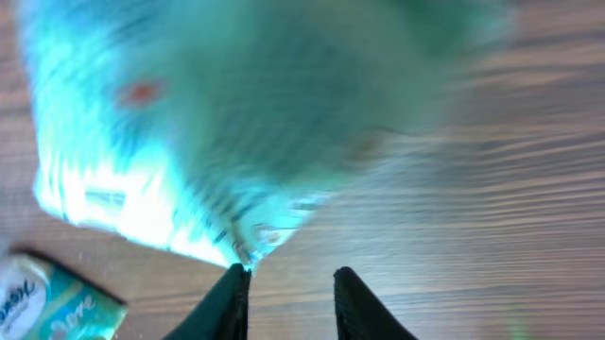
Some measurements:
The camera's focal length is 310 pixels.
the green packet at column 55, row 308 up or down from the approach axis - Down
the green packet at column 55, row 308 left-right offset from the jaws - Left 12.9cm
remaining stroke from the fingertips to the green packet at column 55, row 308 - 4.2cm
